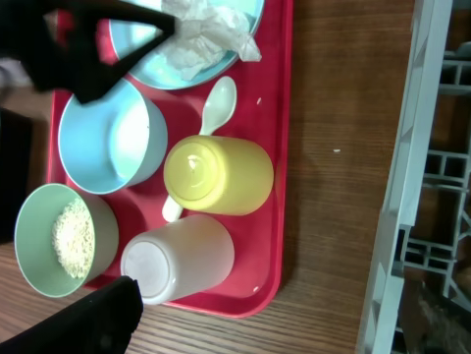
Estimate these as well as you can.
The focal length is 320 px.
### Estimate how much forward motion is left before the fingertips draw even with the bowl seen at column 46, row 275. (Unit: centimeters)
about 20.3 cm

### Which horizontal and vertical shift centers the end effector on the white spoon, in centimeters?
left: 4.9 cm and up: 0.0 cm

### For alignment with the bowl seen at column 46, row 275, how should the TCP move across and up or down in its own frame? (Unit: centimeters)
left: 25.0 cm and down: 17.9 cm

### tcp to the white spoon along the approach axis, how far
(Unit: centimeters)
about 23.9 cm

